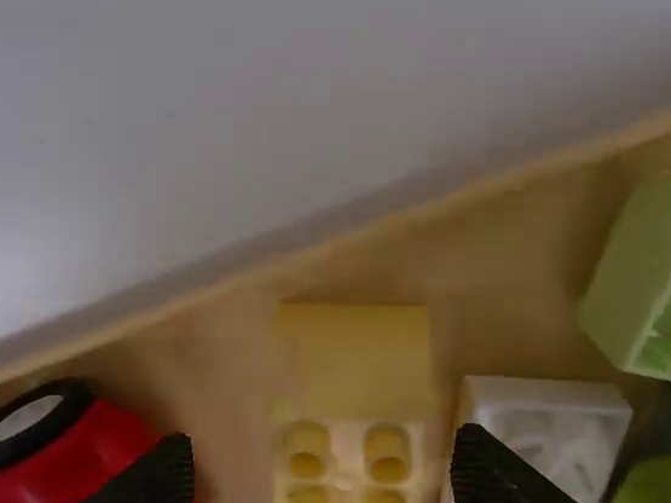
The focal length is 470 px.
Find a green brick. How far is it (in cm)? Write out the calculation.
Location: (649, 273)
Edge pixels: (638, 190), (638, 374)
Size in the image = 374 - 190 = 184 px
Real size ≈ 3.4 cm
Depth = focal length * real size / size in the image = 470 * 3.4 / 184 = 8.7 cm
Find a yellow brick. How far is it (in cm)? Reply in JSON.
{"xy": [353, 365], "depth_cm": 10.0}
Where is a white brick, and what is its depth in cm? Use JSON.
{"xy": [547, 438], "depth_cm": 10.5}
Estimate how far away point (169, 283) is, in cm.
11.1
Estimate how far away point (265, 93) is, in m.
0.093
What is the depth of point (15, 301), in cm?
11.7
